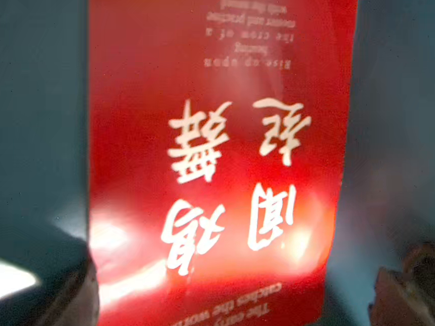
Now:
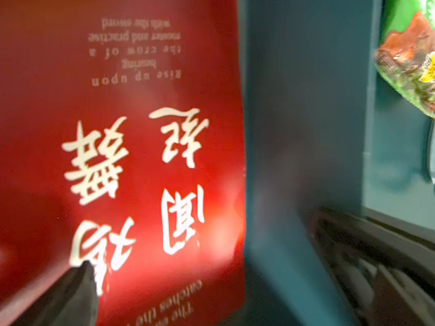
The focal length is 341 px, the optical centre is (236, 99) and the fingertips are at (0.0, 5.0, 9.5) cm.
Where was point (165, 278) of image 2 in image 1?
[247, 273]
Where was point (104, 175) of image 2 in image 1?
[203, 158]
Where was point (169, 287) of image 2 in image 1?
[249, 283]
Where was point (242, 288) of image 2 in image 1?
[320, 302]
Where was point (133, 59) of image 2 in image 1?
[245, 43]
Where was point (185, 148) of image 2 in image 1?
[283, 144]
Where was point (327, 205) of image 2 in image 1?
[434, 240]
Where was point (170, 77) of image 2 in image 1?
[279, 67]
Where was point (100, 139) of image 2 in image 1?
[204, 121]
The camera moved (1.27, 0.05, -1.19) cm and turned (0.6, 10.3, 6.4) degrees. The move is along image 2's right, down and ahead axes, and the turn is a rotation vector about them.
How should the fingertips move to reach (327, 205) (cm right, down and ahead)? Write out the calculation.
Same point in image 1: (434, 240)
Lens distortion: small
Without the rotation = (434, 240) rotated by (-0.6, -10.3, -6.4) degrees = (373, 214)
Shift in x = 373 - 327 = 46 px
Pixels from centre = 373 - 236 = 137 px
Depth = (focal length * move right - pixels from centre * move ahead) / shift = (341 * 1.27 - 137 * (-1.19)) / 46 = (433.07 - (-163.03)) / 46 = 596.1 / 46 = 13.0 cm
Right of the camera ≈ 3.5 cm
Down from the camera ≈ 3.8 cm
From the fingertips = (right, down, depth) - fingertips = (3.5, 3.8, 13.0) - (0.0, 5.0, 9.5) = (3.5, -1.2, 3.5) cm
Between the fingers? no
